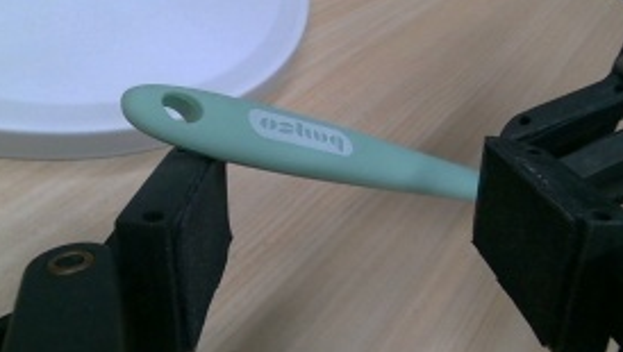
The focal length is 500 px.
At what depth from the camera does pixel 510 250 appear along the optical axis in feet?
0.30

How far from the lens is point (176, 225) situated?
72 mm

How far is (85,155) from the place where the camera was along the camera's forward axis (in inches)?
5.93

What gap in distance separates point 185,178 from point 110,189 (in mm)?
77

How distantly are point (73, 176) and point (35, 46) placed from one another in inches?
1.77

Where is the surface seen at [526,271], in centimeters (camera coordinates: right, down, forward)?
(3.8, 1.7, 8.6)

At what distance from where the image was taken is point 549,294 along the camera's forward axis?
79 millimetres

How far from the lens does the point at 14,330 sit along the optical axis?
0.06 meters

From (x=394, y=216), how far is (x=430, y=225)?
16 millimetres

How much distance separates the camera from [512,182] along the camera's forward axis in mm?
90

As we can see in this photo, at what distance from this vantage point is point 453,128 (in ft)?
0.75

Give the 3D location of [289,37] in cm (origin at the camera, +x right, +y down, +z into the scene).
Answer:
(-0.9, -5.7, 20.2)

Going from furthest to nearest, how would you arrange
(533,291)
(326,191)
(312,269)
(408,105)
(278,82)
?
(408,105), (278,82), (326,191), (312,269), (533,291)

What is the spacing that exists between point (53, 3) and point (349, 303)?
142mm

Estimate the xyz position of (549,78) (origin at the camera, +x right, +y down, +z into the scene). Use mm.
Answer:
(141, -58, 289)

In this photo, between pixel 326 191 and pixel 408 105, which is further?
pixel 408 105

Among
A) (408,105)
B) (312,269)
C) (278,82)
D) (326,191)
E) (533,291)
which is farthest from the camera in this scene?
(408,105)

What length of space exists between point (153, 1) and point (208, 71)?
0.04m

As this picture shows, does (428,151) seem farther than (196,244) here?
Yes

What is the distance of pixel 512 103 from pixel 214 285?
0.710ft

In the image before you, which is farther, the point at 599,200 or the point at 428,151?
the point at 428,151

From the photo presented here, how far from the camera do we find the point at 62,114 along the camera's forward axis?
0.477 feet

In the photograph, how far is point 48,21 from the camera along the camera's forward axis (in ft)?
0.54
